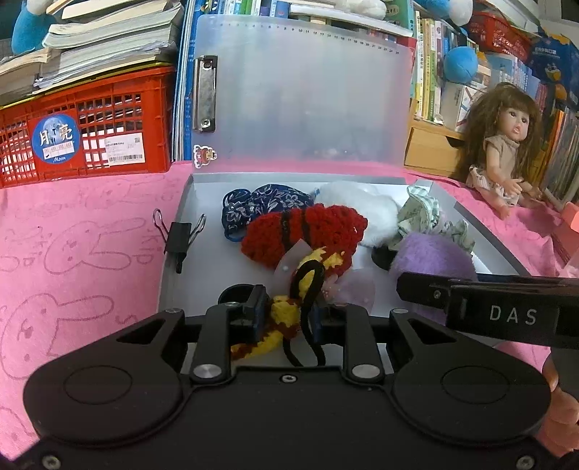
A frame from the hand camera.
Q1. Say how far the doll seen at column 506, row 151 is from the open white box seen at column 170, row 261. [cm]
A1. 53.2 cm

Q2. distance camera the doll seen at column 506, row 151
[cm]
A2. 35.5 cm

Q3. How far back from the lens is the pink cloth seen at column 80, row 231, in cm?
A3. 21.2 cm

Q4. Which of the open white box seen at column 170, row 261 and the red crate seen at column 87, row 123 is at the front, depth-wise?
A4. the open white box

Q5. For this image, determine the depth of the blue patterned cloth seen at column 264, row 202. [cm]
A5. 22.8 cm

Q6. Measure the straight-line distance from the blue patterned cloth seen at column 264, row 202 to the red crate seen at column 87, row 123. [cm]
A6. 28.8 cm

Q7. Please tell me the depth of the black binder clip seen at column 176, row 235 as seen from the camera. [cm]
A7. 17.4 cm

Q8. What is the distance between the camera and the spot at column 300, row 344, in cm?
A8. 15.0 cm

